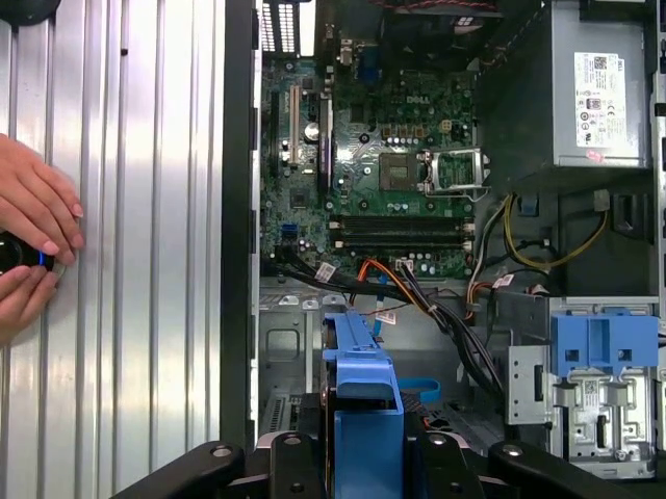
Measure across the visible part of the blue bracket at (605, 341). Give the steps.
Physical span ≈ 8.3 cm
Endpoints: (552, 343), (656, 341)
Apparent span = √((656 - 552)² + (343 - 341)²) = 104 px
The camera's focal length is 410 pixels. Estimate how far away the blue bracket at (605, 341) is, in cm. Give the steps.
Depth = focal length · physical span / apparent span = 410 · 8.3 / 104 = 32.7 cm
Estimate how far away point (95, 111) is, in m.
0.465
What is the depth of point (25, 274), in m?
0.407
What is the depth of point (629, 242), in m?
0.362
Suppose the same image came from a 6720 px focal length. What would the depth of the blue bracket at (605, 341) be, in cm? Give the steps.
Depth = focal length · physical span / apparent span = 6720 · 8.3 / 104 = 536.3 cm
